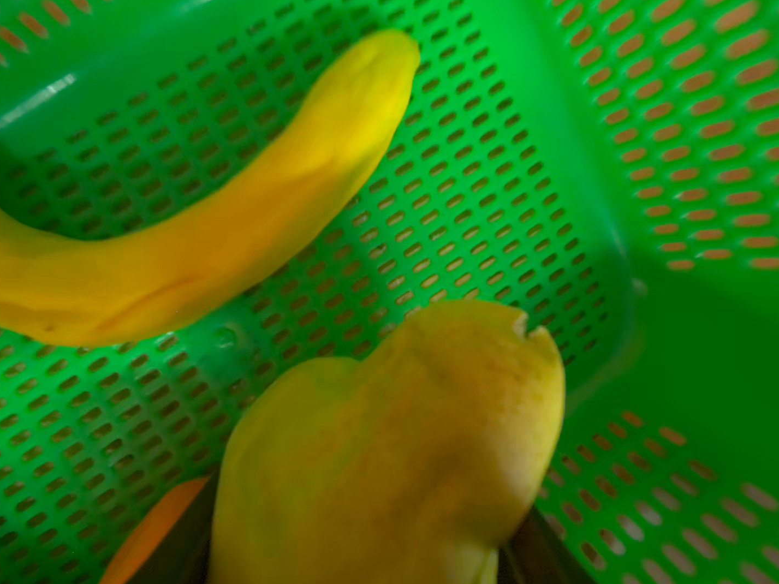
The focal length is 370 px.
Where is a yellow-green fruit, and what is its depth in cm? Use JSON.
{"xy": [387, 457], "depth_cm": 6.2}
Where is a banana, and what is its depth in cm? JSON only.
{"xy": [178, 257], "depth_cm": 10.4}
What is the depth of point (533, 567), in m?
0.06
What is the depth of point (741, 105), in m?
0.11
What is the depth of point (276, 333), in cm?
13.8
